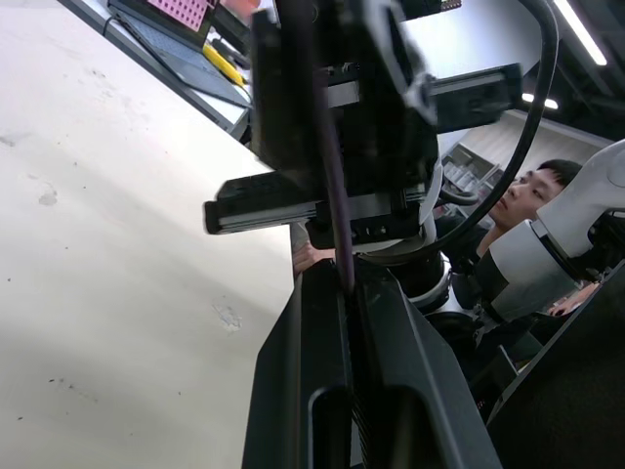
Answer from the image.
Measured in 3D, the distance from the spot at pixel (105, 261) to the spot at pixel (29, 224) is 4.5 cm.
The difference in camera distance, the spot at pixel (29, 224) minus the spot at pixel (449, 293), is -7.6 cm.
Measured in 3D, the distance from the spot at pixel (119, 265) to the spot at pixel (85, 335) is 6.2 cm.
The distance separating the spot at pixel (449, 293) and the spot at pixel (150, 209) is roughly 24.8 cm.
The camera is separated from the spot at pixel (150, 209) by 31.4 cm.
